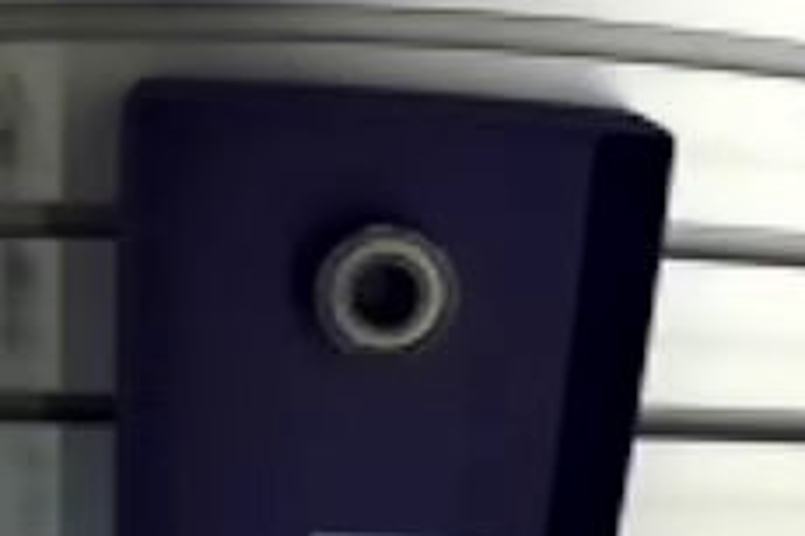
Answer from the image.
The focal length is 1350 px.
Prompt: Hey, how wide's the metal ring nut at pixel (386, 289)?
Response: around 3.4cm

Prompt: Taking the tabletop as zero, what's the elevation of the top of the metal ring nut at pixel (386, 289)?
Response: around 2.0cm

